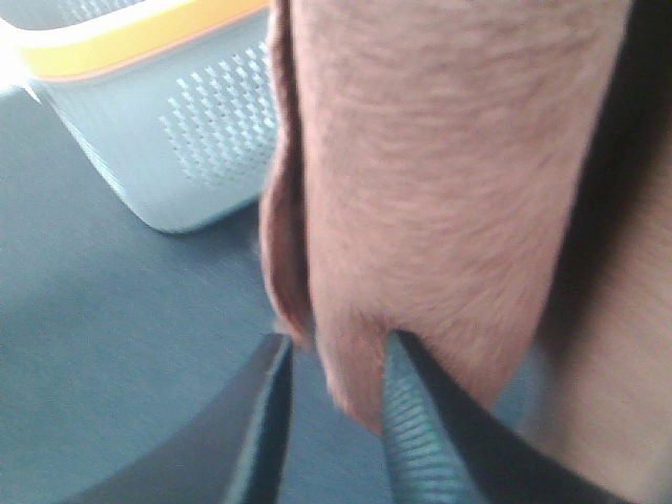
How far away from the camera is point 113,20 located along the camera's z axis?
25.4 centimetres

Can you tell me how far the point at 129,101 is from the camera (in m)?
0.29

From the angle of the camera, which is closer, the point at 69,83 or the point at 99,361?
the point at 69,83

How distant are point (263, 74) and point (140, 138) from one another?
0.08 metres

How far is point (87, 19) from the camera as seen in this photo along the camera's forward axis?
0.45 metres

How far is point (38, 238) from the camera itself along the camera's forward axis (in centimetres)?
40.1

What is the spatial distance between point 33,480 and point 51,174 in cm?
24.0

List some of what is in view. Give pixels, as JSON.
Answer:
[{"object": "hanging towel", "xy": [441, 177]}]

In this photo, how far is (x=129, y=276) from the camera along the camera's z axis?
374mm

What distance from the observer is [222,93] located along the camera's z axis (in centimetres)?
31.5

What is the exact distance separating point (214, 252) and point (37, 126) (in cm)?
23.0

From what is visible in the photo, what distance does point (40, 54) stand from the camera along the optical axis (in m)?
0.25

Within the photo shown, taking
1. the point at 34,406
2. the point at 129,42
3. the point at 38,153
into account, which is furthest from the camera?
the point at 38,153

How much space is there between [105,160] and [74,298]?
11.1 centimetres

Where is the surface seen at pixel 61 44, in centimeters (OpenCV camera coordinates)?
(-12.9, -8.9, 24.9)

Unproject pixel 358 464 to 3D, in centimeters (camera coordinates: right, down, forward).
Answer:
(1.2, 12.6, 28.9)

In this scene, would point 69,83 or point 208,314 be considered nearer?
point 69,83

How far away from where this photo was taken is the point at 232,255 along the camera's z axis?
37.5 centimetres
